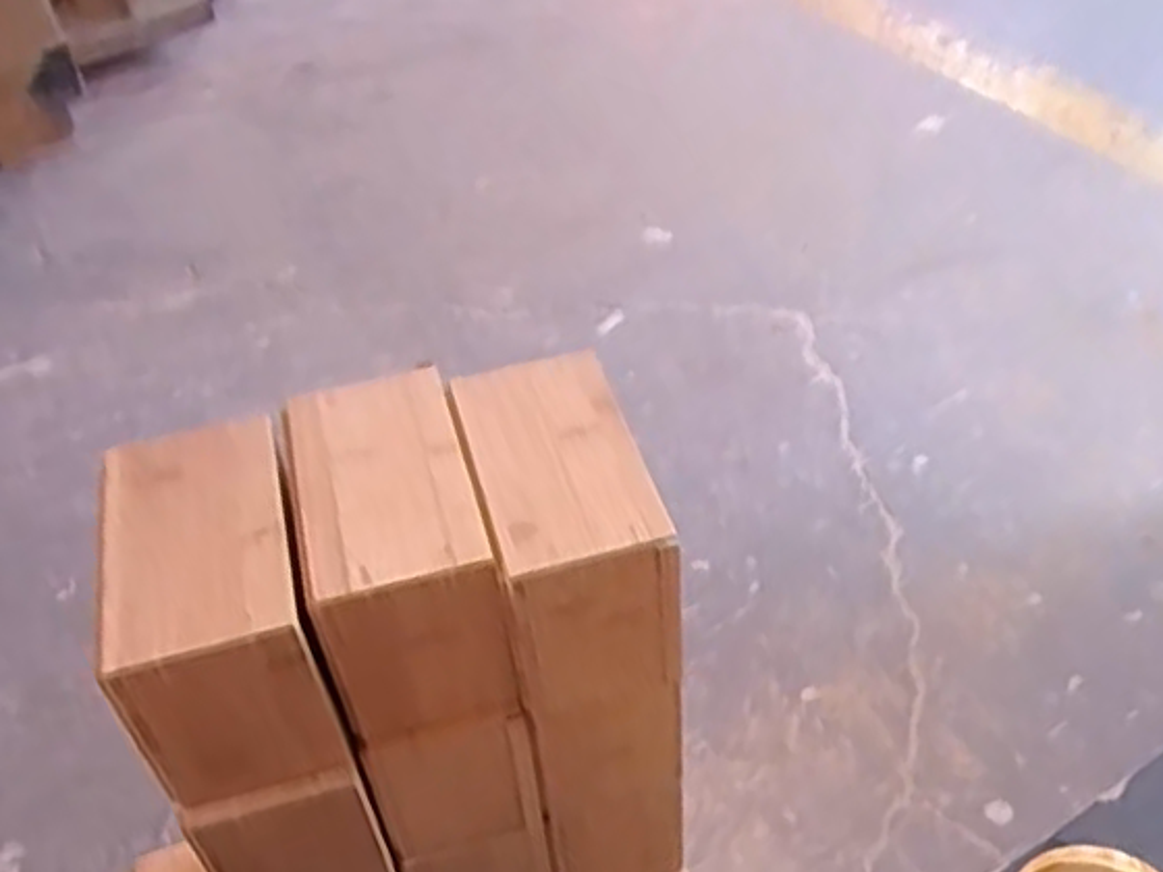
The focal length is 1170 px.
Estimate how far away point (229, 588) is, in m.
0.509
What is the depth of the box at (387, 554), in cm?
57.5
